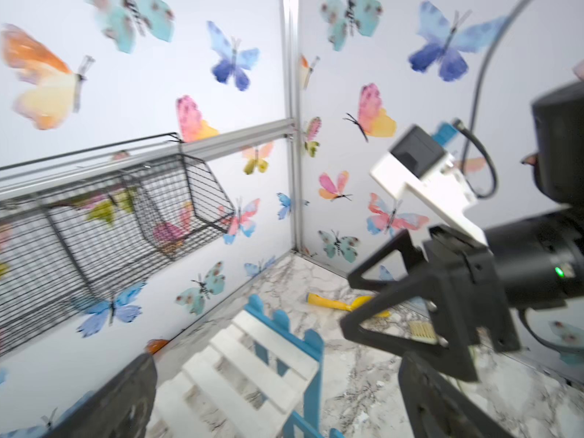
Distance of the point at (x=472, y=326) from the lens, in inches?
5.6 in
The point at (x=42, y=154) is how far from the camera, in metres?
0.326 m
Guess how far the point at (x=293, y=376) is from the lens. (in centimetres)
21.6 cm
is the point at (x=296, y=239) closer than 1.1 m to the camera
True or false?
true
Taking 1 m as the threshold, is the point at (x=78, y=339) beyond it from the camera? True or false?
false
